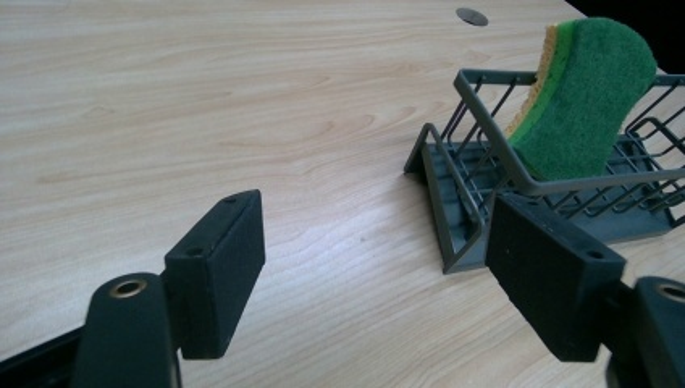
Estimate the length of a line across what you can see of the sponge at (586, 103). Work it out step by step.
Actual span ≈ 6.2 cm
Endpoints: (535, 83), (623, 119)
Apparent span = sqrt((623 - 535)^2 + (119 - 83)^2) = 95 px
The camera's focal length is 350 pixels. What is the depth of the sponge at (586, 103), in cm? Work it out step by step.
Distance = focal length * actual span / apparent span = 350 * 6.2 / 95 = 22.8 cm
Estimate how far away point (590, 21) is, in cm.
20.3
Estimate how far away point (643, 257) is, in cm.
29.8
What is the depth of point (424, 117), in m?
0.348
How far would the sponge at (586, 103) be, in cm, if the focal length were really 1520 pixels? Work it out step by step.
Distance = focal length * actual span / apparent span = 1520 * 6.2 / 95 = 99.2 cm
